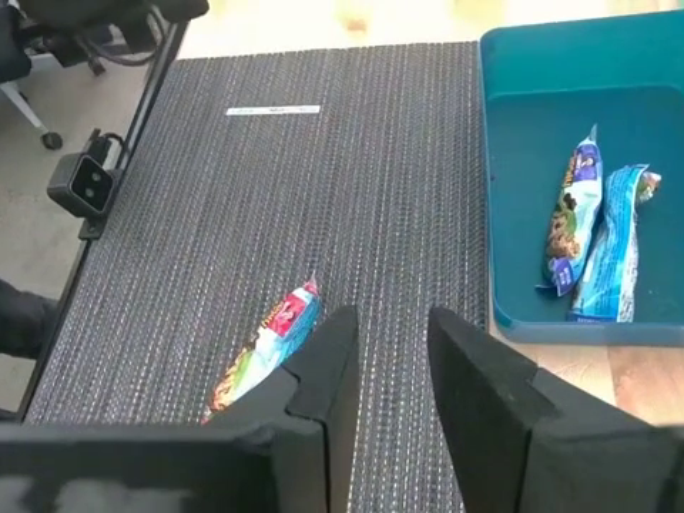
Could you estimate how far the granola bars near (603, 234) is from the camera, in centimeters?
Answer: 32.1 cm
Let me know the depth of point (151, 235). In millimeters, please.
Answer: 434 mm
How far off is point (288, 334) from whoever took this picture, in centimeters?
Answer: 33.5 cm
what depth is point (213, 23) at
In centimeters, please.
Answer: 56.4 cm
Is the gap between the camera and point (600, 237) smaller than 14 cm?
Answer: no
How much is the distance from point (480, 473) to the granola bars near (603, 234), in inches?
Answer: 11.7 in
